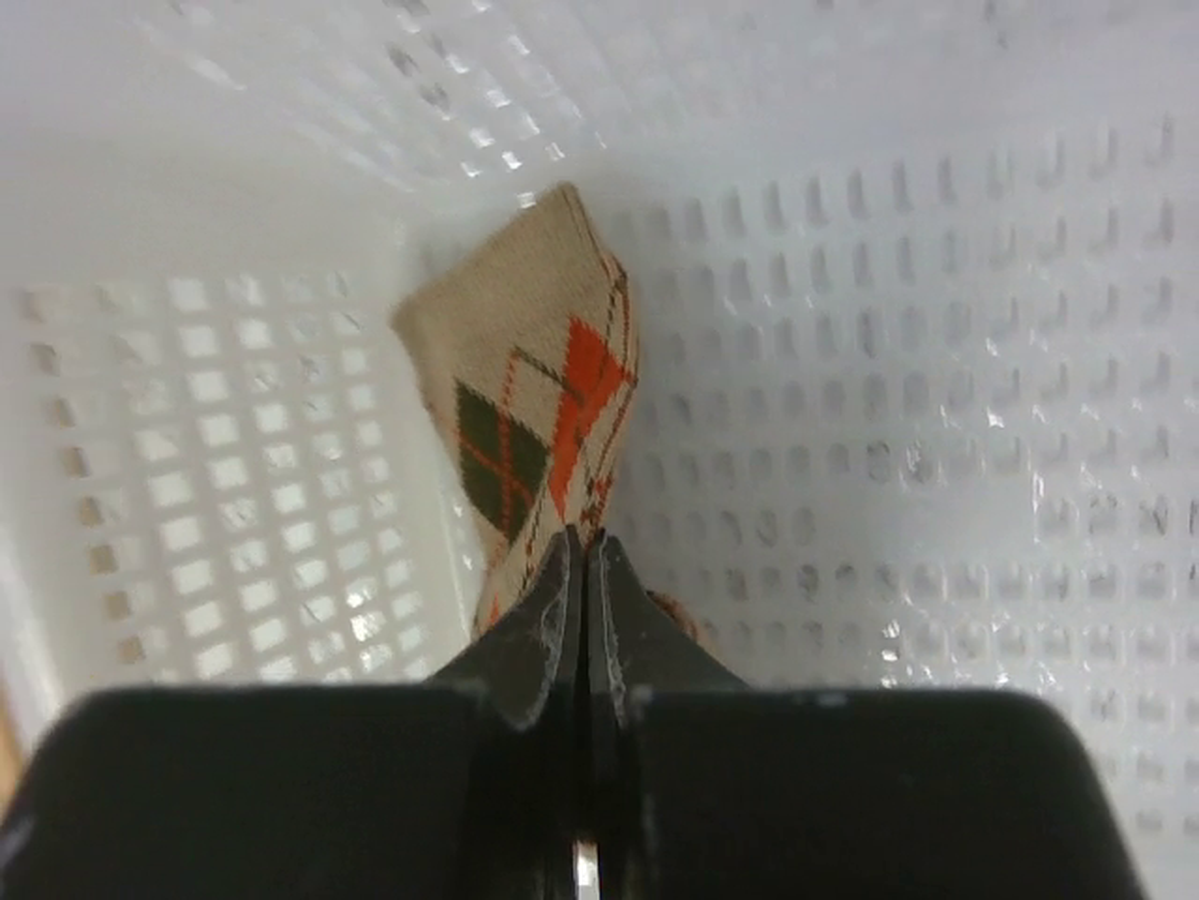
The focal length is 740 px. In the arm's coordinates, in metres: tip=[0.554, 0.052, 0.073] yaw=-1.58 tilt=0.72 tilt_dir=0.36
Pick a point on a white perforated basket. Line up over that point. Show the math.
White perforated basket: at (902, 224)
Going straight down, the gripper lands at: (651, 485)
Error right in the image ≈ 0.059 m
Error up in the image ≈ 0.068 m
Image right, in the arm's axes = (cos(yaw), sin(yaw)) = (cos(-1.58), sin(-1.58)) = (-0.009, -1.000)
Image up, in the arm's axes = (-sin(yaw), cos(yaw)) = (1.000, -0.009)
Move = error right · image right + error up · image up = 0.059 · (-0.009, -1.000) + 0.068 · (1.000, -0.009) = (0.067, -0.060) m
Goal = tip + move = (0.554, 0.052) + (0.067, -0.060) = (0.621, -0.008) m
Length of the move = √(0.067² + (-0.060)²) = 0.090 m
Lined up already (within 0.02 m)? 0.090 ≥ 0.02, so no
